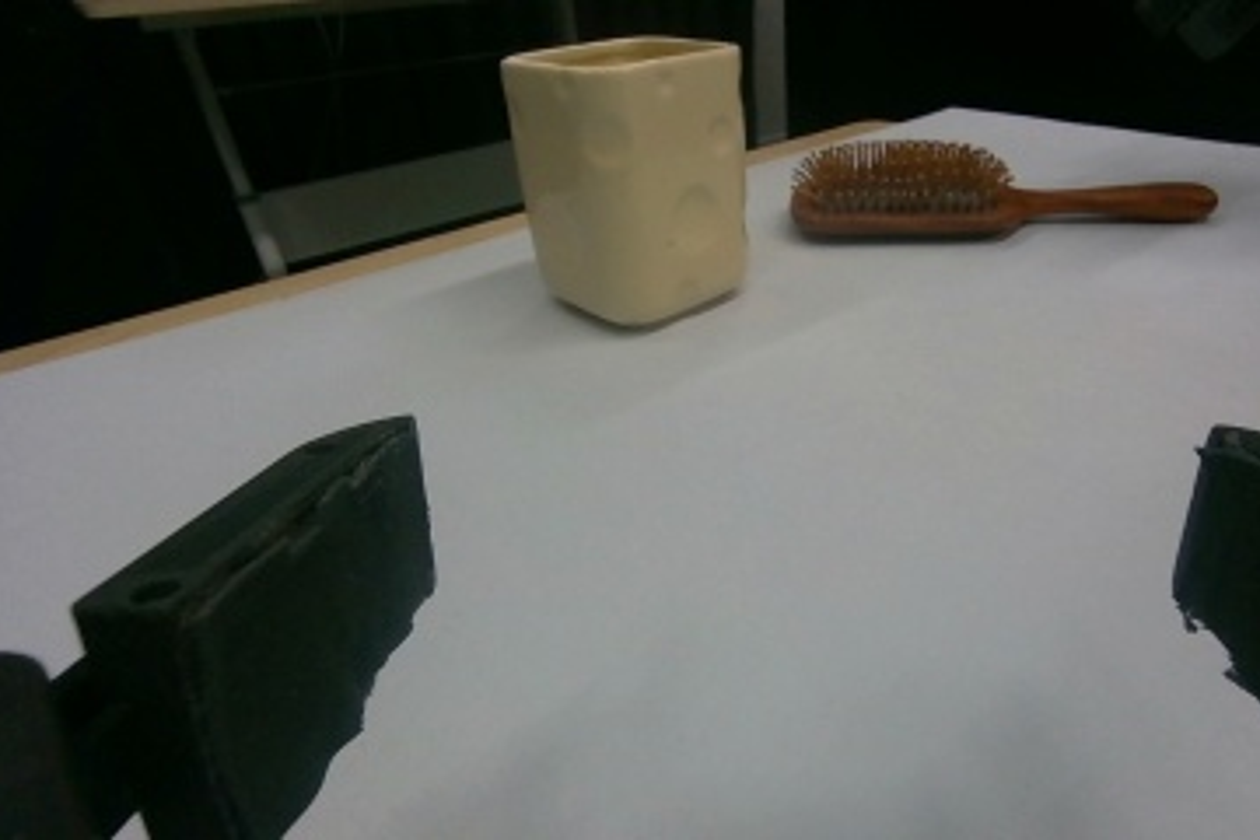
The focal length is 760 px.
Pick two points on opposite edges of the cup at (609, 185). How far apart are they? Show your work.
Physical span ~ 10.0 cm
Opposite edges: (521, 195), (744, 170)
Span in pixels = sqrt((744 - 521)**2 + (195 - 170)**2) = 224 px
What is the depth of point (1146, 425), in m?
0.262
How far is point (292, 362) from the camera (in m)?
0.334
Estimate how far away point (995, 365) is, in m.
0.301
